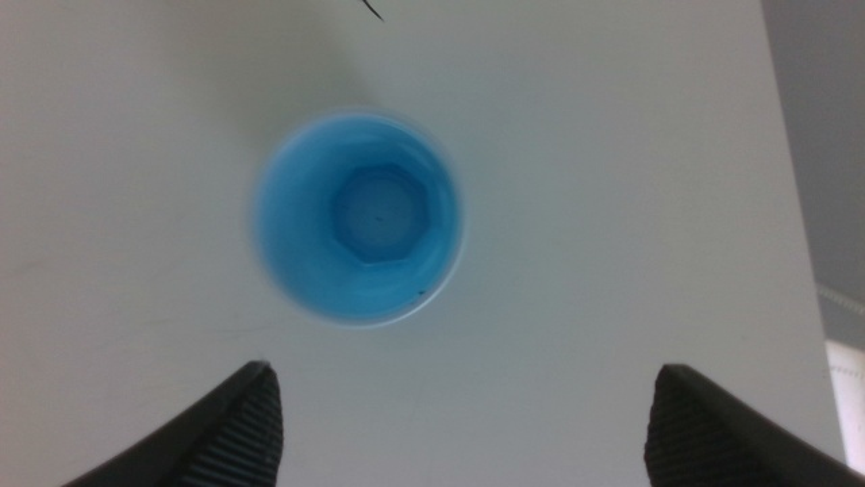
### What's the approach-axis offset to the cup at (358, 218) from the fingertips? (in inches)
6.4 inches

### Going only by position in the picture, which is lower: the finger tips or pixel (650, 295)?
the finger tips

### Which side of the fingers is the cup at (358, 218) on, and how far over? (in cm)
3.9 centimetres left

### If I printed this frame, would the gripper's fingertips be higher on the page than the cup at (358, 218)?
no

